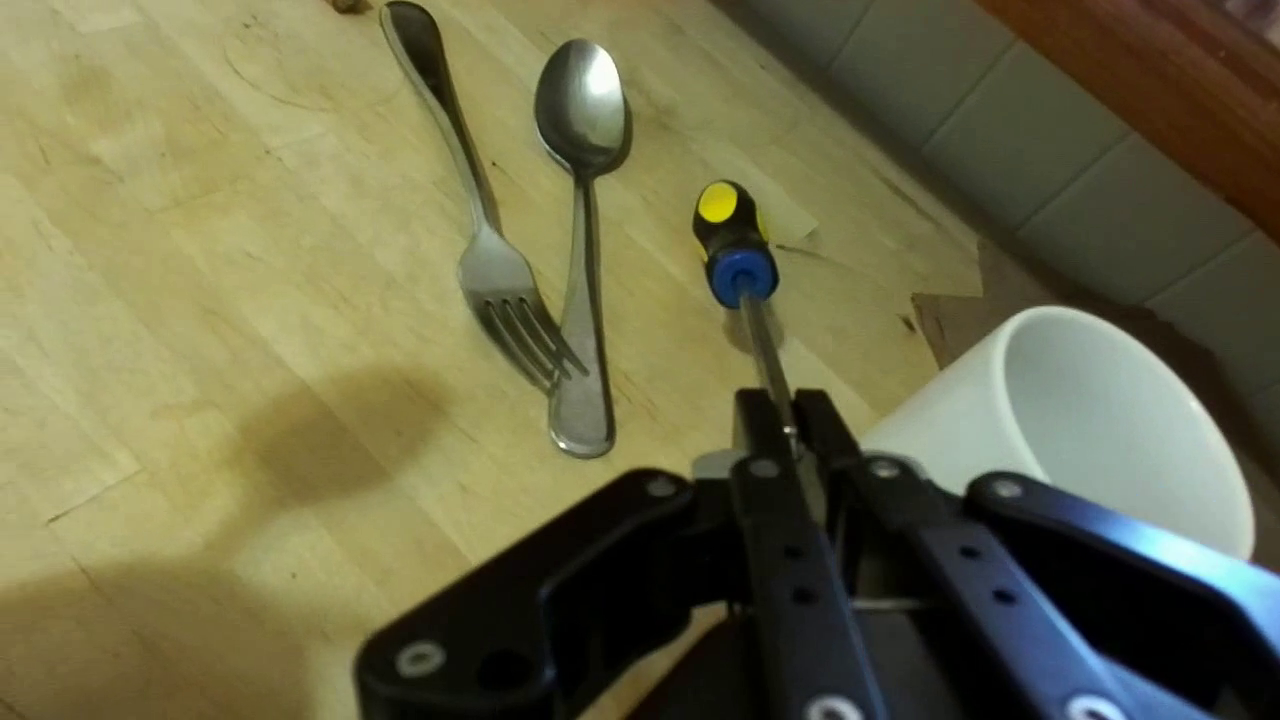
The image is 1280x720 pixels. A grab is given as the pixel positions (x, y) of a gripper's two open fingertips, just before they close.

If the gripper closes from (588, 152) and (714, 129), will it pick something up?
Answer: No

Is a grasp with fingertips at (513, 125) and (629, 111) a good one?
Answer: Yes

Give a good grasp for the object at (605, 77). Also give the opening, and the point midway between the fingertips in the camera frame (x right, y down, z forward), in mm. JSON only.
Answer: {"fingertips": [[507, 119], [634, 115]], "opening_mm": 63, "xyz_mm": [-31, -108, 321]}

